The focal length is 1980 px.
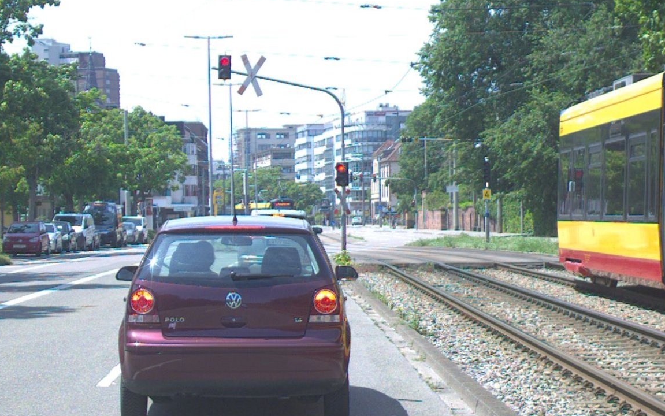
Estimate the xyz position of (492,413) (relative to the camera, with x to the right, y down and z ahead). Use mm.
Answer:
(1204, 1540, 14913)

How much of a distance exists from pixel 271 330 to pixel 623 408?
365 cm

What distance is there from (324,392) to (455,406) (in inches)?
102

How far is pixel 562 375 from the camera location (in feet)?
60.4

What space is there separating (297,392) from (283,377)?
0.18 m

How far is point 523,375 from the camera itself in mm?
18197

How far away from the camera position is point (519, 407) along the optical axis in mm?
14581

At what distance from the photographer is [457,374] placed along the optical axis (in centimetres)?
1798

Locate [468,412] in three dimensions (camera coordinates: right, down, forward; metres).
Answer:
(1.02, 1.53, 14.93)

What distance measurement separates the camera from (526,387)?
54.2ft

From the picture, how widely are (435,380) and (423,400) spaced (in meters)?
1.87

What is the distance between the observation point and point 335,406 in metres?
13.6

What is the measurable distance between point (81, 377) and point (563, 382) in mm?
4337

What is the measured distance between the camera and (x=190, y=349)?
13.0 m

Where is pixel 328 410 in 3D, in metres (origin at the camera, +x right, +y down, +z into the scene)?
(-0.03, 1.37, 13.50)

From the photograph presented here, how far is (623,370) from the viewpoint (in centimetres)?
1930

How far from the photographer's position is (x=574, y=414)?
14594 mm
